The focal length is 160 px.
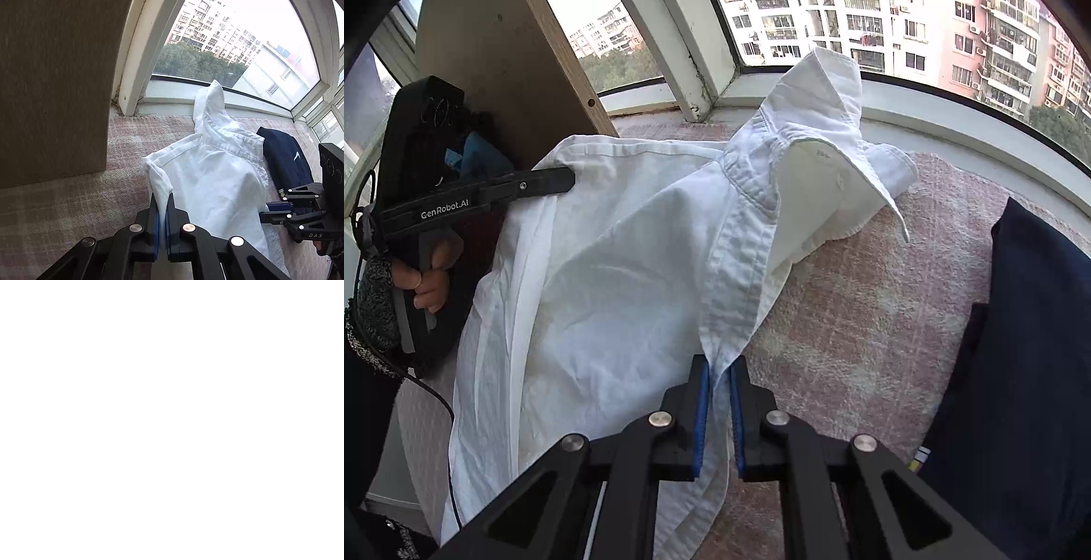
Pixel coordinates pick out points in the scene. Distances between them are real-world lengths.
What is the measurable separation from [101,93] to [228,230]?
16.8cm

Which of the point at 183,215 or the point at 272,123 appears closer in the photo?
the point at 183,215

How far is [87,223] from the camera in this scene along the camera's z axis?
106 mm

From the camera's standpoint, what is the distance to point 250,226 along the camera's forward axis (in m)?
0.149

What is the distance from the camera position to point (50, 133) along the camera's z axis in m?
0.084

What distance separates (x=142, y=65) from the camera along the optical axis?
0.149 m

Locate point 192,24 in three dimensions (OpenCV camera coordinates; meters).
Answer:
(0.035, -0.180, 0.190)

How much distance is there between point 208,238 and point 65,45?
11.7 centimetres

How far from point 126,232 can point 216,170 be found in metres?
0.131

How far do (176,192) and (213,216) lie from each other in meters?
0.045

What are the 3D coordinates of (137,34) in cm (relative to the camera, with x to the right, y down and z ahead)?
(-3.3, -10.8, 12.8)

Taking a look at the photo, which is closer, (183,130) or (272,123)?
(183,130)

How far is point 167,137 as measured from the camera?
0.200 metres

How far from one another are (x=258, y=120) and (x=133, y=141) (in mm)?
348

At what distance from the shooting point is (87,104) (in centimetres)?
8.5

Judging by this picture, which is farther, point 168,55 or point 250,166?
point 168,55

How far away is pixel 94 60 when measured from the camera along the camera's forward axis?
6.6cm

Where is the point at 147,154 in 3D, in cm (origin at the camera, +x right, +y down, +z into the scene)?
(-2.8, 1.6, 17.3)

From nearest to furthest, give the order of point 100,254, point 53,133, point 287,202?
point 100,254, point 53,133, point 287,202

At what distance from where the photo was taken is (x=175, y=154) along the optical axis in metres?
0.175

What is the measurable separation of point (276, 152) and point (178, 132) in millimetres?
213

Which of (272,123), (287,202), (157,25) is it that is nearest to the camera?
(157,25)

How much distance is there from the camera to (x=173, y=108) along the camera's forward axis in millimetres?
242
